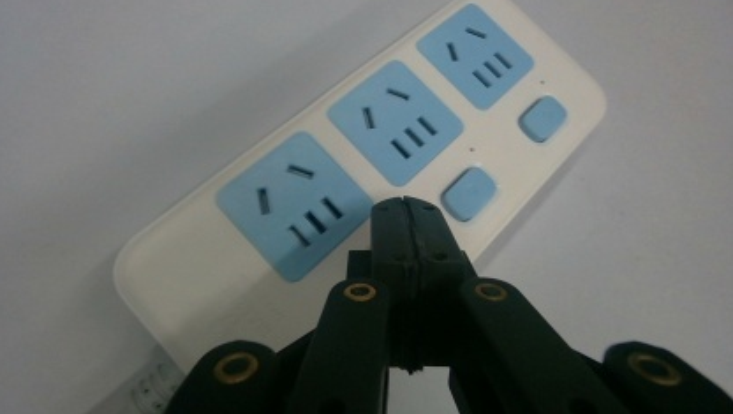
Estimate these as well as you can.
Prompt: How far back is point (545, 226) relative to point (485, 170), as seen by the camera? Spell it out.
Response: three centimetres

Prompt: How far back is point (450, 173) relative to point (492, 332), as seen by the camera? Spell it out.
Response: six centimetres

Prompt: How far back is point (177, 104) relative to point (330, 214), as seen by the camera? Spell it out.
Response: three centimetres

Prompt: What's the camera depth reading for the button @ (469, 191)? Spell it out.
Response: twelve centimetres

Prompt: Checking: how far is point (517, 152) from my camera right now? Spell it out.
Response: thirteen centimetres

